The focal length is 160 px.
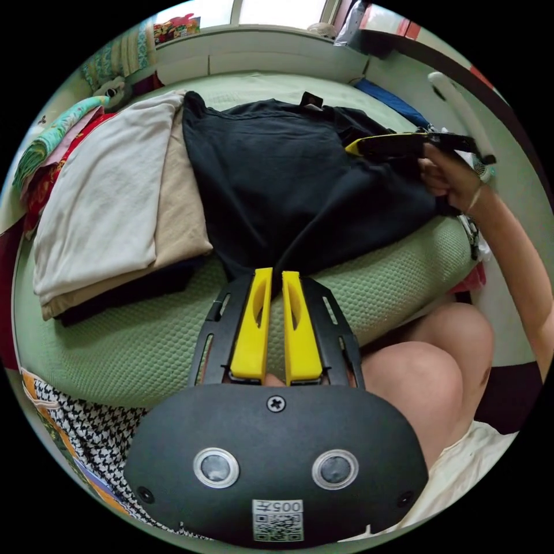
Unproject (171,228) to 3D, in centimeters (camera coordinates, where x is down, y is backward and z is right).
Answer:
(-5.2, -12.9, -10.5)

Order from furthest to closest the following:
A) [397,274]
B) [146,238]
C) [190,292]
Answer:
1. [397,274]
2. [190,292]
3. [146,238]

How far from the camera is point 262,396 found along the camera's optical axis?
1.94 inches

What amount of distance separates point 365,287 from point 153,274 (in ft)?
0.766

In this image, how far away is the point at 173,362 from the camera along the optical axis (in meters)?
0.144

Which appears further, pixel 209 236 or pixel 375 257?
pixel 375 257

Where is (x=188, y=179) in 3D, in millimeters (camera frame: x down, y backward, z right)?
(-116, -141, -102)

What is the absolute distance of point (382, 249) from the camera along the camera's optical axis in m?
0.193

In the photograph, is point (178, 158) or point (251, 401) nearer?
point (251, 401)

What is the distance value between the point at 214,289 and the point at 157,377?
130mm

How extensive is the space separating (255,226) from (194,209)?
0.066 meters

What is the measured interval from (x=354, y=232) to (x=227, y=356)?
18.5cm

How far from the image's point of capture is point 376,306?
18.3 centimetres

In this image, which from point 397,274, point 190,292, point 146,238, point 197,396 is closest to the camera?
point 197,396

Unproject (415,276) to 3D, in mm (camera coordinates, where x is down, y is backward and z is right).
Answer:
(-11, -196, 204)

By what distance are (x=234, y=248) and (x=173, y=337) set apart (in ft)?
0.383

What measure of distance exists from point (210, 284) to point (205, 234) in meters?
0.054

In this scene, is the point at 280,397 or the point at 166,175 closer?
the point at 280,397

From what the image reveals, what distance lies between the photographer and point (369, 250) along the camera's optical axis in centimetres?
18.7

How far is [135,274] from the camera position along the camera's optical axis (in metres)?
0.114

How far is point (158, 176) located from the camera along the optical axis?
12.5 cm

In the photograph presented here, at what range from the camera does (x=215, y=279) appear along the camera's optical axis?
0.168 meters

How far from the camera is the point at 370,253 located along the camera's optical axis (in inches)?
7.46
